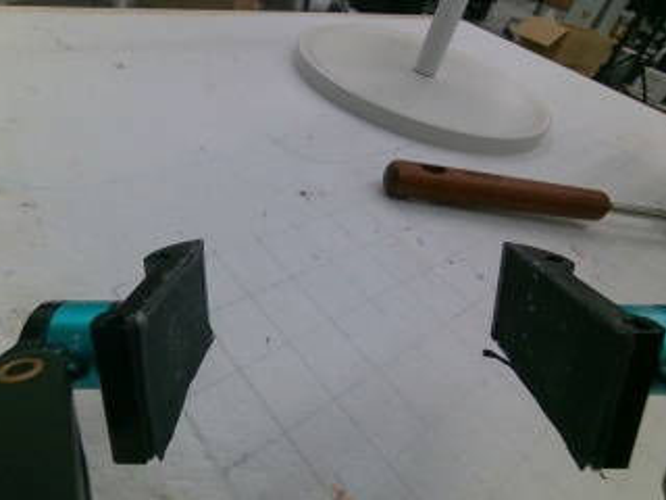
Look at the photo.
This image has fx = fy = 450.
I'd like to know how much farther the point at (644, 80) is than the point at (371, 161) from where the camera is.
2.562 m
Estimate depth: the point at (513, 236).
0.238 m
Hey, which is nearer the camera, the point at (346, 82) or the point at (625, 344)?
the point at (625, 344)
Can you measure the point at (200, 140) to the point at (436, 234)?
0.128 m
